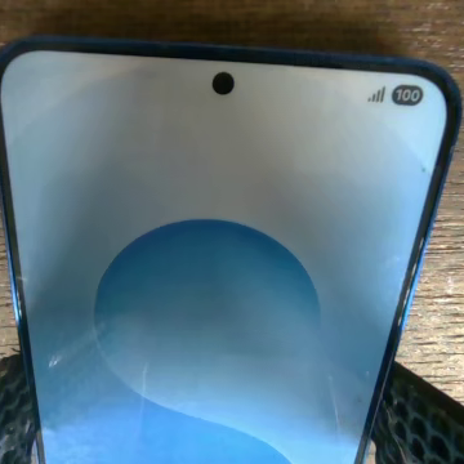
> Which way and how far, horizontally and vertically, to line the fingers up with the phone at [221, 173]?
0.2 centimetres to the right / 5.1 centimetres up
